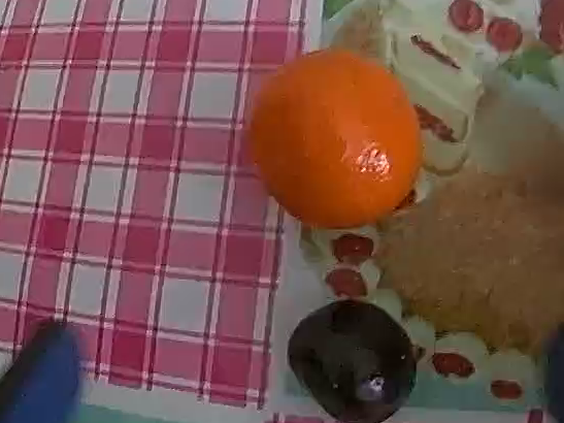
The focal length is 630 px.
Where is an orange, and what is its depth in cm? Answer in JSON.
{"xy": [336, 124], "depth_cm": 11.9}
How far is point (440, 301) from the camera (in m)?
0.14
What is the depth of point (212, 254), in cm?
14.9
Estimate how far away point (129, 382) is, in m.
0.14
